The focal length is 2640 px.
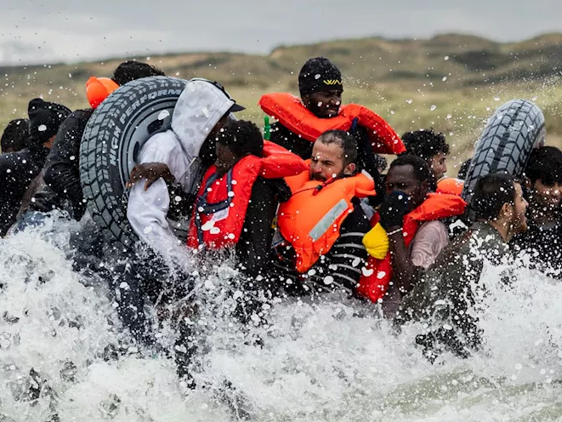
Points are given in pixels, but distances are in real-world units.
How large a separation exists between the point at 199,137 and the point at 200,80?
1.63 feet

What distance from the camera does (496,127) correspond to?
16.9m

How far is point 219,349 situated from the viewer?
14.2m

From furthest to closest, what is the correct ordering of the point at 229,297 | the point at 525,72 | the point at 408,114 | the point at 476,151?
the point at 408,114 > the point at 525,72 > the point at 476,151 > the point at 229,297

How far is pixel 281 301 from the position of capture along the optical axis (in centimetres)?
1452

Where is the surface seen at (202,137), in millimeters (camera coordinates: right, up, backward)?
(-427, 402, -14389)

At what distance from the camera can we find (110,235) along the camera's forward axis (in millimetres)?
14400

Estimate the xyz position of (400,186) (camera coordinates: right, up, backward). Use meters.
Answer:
(0.69, 0.14, -15.34)

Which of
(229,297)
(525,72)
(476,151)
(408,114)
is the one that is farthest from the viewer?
(408,114)

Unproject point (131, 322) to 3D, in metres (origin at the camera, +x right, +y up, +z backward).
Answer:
(-0.80, -0.60, -14.06)

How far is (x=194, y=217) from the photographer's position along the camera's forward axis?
14.1m

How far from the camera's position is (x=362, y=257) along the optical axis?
1456 centimetres

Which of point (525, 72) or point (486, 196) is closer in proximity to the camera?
point (486, 196)

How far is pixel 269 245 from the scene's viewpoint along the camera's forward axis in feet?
46.3

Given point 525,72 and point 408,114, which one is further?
point 408,114

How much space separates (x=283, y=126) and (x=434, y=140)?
1338 millimetres

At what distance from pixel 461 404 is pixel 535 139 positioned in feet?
9.13

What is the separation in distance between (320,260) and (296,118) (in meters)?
1.65

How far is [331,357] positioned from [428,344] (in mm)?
855

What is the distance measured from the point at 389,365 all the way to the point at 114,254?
1.82 metres

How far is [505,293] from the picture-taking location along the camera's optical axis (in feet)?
49.4

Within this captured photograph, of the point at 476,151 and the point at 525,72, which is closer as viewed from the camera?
the point at 476,151

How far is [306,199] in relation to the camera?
1419cm
